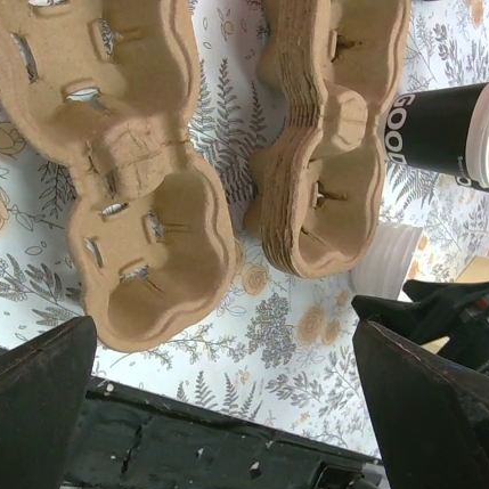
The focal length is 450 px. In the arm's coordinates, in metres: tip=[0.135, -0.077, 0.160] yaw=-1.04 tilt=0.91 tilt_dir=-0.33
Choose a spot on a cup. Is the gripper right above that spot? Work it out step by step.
Cup: at (470, 131)
Spot straight below the gripper: (81, 264)
Error right in the image ≈ 0.309 m
Error up in the image ≈ 0.061 m
Image right, in the arm's axes = (cos(yaw), sin(yaw)) = (cos(-1.04), sin(-1.04)) = (0.506, -0.862)
Image up, in the arm's axes = (-sin(yaw), cos(yaw)) = (0.862, 0.506)
Move = error right · image right + error up · image up = 0.309 · (0.506, -0.862) + 0.061 · (0.862, 0.506) = (0.209, -0.235) m
New position = tip + move = (0.135, -0.077) + (0.209, -0.235) = (0.344, -0.312) m
Distance to move = √(0.209² + (-0.235)²) = 0.314 m
Lined up (within 0.02 m)? 0.314 ≥ 0.02, so no
